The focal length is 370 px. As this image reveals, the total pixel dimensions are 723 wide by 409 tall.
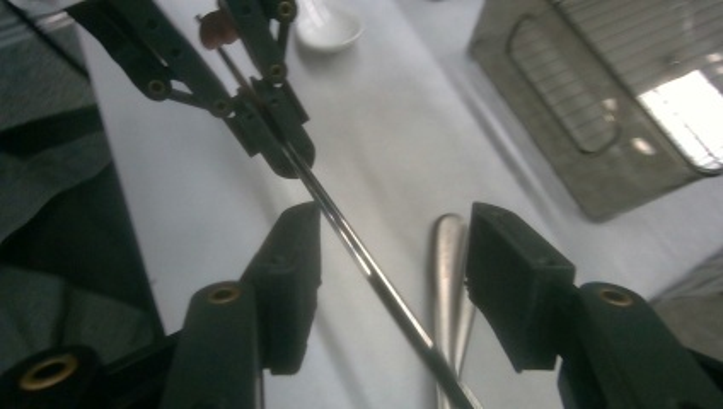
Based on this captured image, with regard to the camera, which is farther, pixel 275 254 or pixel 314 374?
pixel 314 374

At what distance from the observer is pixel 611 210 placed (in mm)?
204

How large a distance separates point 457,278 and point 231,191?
0.14 metres

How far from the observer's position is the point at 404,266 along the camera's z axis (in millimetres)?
211

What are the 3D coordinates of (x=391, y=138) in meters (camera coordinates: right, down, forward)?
(0.019, -0.042, 0.238)

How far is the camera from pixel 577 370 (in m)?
0.06

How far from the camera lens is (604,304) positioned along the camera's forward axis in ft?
0.21

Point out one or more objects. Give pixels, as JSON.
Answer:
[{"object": "rod", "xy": [358, 251]}]

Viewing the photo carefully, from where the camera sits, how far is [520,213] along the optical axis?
224mm

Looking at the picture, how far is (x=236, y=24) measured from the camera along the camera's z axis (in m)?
0.13

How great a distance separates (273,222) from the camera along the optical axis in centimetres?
21.7

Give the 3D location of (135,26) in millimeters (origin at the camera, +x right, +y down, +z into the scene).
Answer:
(-72, -57, 118)

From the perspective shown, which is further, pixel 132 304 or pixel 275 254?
pixel 132 304

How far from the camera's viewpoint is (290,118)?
160 millimetres

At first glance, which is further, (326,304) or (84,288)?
(84,288)

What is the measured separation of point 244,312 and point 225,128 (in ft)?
0.65

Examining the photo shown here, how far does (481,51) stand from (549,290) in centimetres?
21.9

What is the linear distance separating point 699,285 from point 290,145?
0.732 ft
